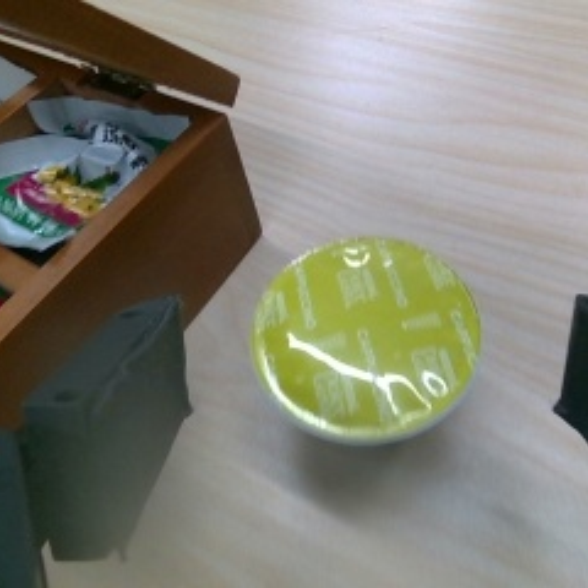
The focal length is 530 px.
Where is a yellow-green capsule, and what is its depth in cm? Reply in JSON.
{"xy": [366, 336], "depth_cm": 10.6}
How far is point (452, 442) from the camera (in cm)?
14.2
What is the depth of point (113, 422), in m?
0.067
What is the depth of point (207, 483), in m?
0.143
